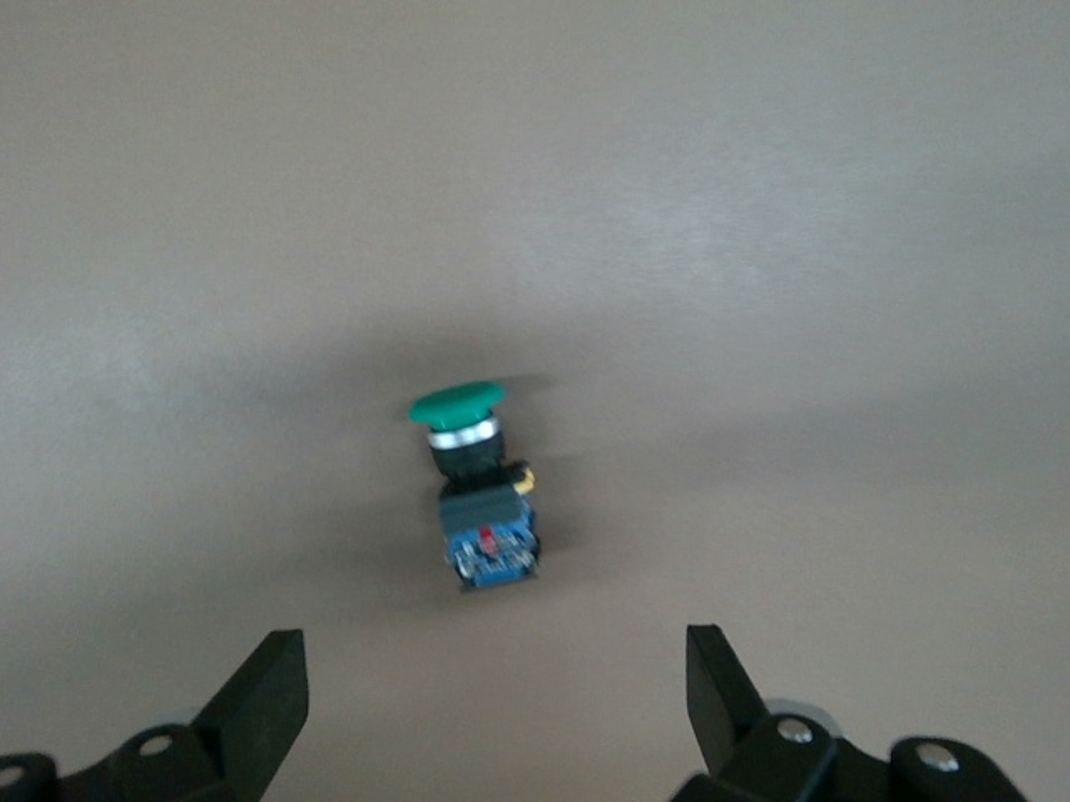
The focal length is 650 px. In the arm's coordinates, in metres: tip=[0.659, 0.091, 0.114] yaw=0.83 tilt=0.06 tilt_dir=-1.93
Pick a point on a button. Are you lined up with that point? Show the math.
Button: at (480, 487)
Going straight down, the gripper lands at: (523, 516)
Offset right in the picture ~ -0.018 m
Offset up in the picture ~ 0.012 m
Picture right, in the arm's axes = (cos(yaw), sin(yaw)) = (cos(0.83), sin(0.83)) = (0.675, 0.738)
Picture up, in the arm's axes = (-sin(yaw), cos(yaw)) = (-0.738, 0.675)
Move = offset right * picture right + offset up * picture up = -0.018 * (0.675, 0.738) + 0.012 * (-0.738, 0.675) = (-0.021, -0.005) m
New position = tip + move = (0.659, 0.091) + (-0.021, -0.005) = (0.638, 0.086) m
Length of the move = sqrt((-0.021)**2 + (-0.005)**2) = 0.022 m
Lined up (within 0.02 m)? 0.022 >= 0.02, so no
